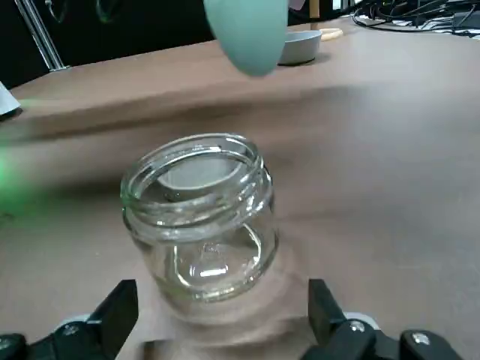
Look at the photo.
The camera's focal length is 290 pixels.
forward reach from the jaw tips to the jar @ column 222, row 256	11 mm
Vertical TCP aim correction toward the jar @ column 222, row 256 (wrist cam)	up
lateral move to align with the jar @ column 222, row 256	left: 2 mm
